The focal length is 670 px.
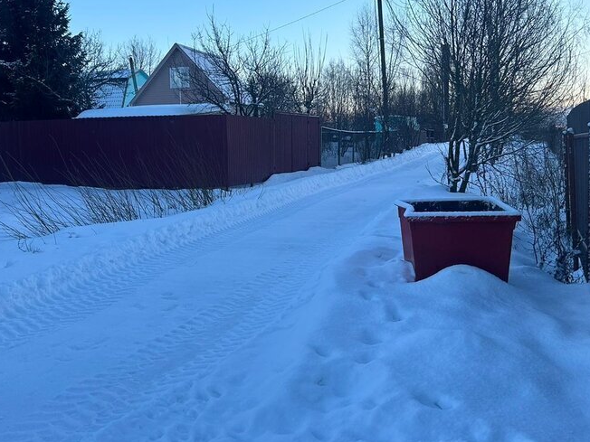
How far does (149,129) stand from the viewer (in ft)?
69.8

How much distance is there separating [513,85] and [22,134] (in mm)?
17793

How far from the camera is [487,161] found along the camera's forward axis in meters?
12.7

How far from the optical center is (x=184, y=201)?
47.6 ft

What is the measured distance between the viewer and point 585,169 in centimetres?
725

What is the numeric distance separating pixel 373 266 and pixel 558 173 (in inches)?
199

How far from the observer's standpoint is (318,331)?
5.01 meters

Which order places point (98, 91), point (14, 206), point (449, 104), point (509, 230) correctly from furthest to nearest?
point (98, 91) > point (14, 206) > point (449, 104) > point (509, 230)

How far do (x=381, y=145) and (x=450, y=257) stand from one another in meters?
29.0

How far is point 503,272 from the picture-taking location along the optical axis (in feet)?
20.6

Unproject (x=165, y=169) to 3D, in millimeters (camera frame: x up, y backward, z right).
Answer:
(1647, -21120, -4154)

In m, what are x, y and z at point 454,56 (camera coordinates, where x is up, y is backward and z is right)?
(2.96, -12.12, 2.86)

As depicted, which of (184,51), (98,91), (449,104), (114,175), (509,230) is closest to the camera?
(509,230)

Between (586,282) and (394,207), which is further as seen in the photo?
(394,207)

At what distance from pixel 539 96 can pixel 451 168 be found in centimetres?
210

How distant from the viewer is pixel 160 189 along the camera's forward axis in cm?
2081

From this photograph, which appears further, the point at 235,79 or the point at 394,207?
the point at 235,79

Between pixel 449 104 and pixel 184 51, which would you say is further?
pixel 184 51

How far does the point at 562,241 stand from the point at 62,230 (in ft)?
25.0

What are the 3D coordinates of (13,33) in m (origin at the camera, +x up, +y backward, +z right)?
(7.89, -27.49, -11.87)

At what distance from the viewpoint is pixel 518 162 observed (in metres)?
13.0

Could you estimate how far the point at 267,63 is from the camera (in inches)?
980

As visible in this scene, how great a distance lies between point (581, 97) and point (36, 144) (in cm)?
1762
